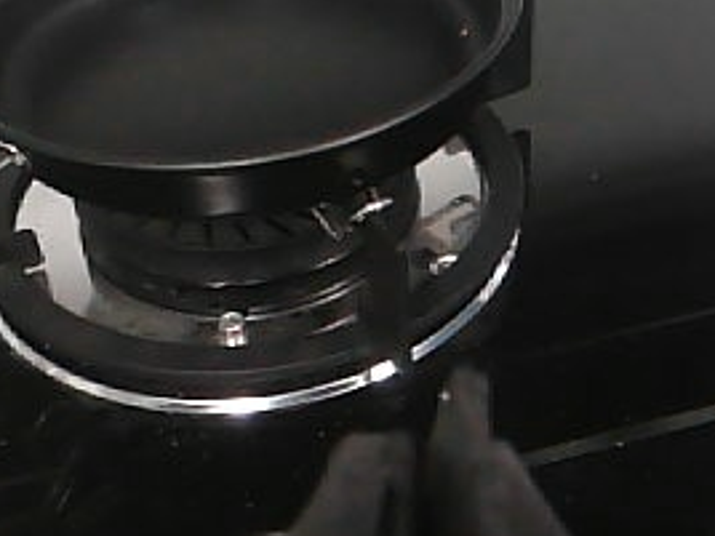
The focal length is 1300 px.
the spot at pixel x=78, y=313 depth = 39.3 cm
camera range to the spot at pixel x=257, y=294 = 38.7 cm
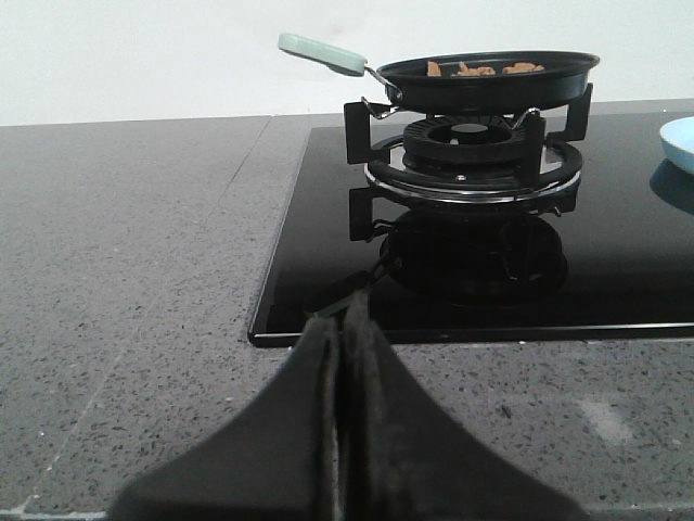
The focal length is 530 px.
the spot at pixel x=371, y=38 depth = 67.4 cm
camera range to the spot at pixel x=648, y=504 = 16.7 cm
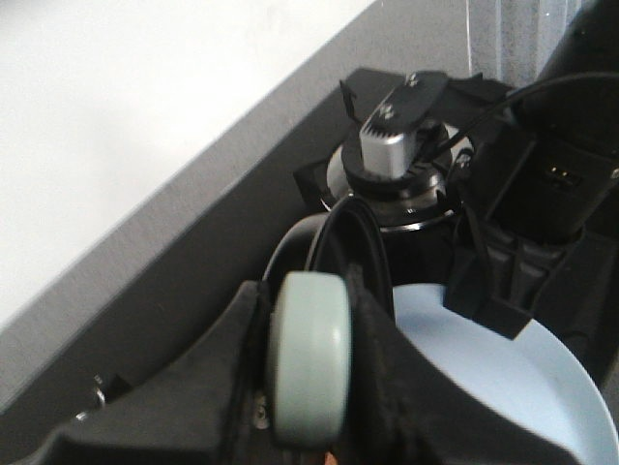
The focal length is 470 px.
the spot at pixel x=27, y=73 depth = 45.9 cm
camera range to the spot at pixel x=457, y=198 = 27.4 cm
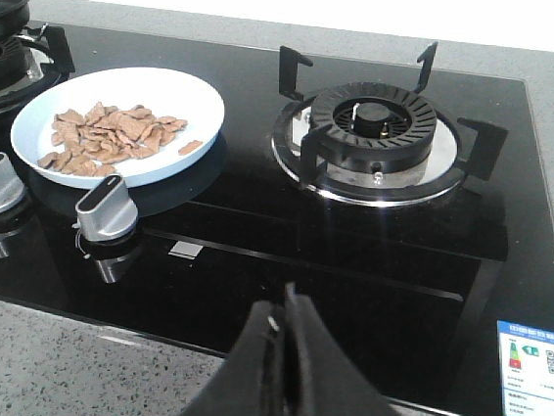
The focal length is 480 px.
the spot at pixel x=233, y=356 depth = 8.7 cm
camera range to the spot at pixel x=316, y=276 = 32.7 cm
